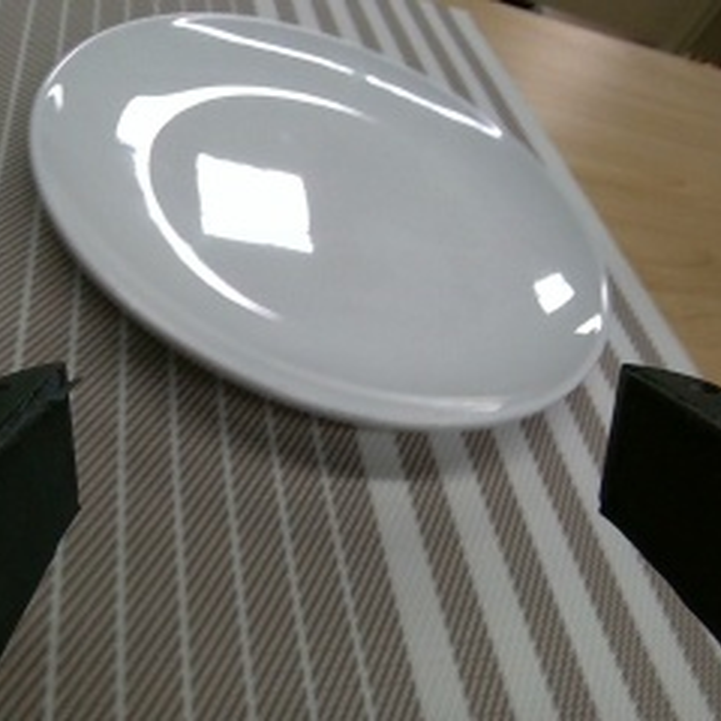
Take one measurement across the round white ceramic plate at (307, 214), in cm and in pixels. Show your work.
True span ≈ 18.9 cm
Opposite edges: (40, 97), (598, 350)
Span in pixels = √((598 - 40)² + (350 - 97)²) = 613 px
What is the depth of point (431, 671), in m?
0.14
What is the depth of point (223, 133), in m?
0.24
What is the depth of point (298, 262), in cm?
21.4
